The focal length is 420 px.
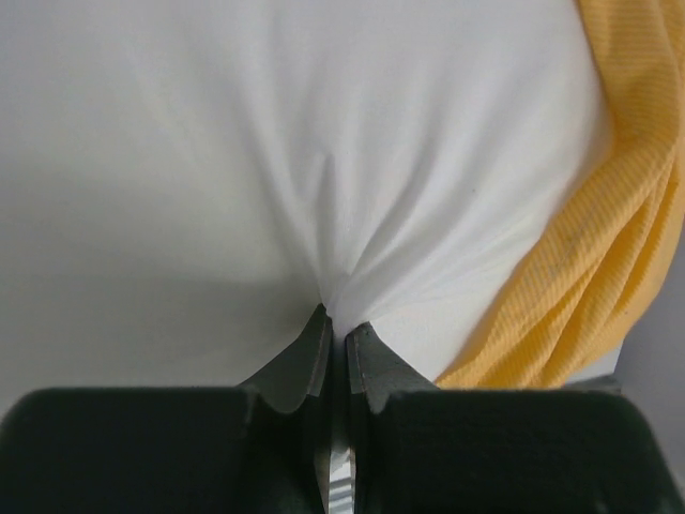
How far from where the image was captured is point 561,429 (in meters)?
0.03

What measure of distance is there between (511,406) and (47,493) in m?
0.03

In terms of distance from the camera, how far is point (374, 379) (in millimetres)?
80

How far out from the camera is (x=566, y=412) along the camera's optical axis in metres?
0.03

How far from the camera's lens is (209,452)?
30 mm

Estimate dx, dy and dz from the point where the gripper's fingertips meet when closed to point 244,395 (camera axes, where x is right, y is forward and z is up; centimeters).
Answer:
(-0.6, -11.5, 0.6)

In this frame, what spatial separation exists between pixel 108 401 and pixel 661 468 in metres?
0.04

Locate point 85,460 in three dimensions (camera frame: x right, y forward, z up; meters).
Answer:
(-0.018, 0.030, -0.014)

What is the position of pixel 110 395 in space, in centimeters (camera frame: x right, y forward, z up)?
(-1.8, 3.4, -1.0)

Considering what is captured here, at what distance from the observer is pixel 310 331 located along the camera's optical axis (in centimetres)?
11.2

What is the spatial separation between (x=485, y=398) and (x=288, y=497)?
38 mm

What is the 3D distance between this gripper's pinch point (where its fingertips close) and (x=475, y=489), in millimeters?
122

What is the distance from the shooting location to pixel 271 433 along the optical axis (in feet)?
0.14

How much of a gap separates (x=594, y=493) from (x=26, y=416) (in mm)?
43

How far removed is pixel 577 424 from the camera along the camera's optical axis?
0.03 metres

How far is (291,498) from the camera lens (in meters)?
0.06

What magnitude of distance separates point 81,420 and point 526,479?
0.109 feet

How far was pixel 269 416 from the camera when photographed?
0.04 m

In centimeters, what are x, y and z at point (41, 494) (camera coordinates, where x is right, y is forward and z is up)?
(-2.1, 2.9, -1.6)
